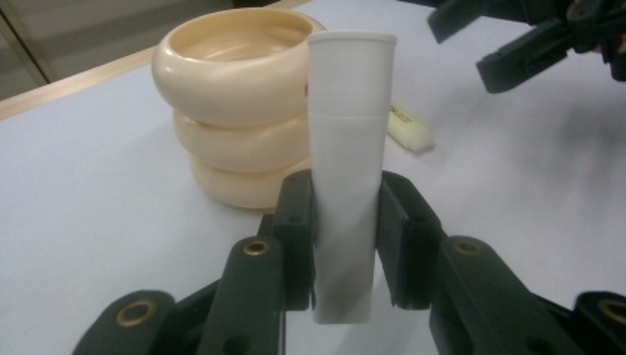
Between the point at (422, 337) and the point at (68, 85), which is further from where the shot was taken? The point at (68, 85).
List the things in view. White tube-shaped object, cream ringed object, small pale yellow item, dark gripper parts, white tabletop
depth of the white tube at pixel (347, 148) 81 millimeters.
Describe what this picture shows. A dark gripper holds a tall white tube-shaped object over a white tabletop, with a cream ringed object and a small pale yellow item behind it.
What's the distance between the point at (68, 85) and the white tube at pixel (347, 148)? 454 millimeters.
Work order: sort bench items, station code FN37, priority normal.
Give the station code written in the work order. FN37
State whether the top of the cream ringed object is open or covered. Open
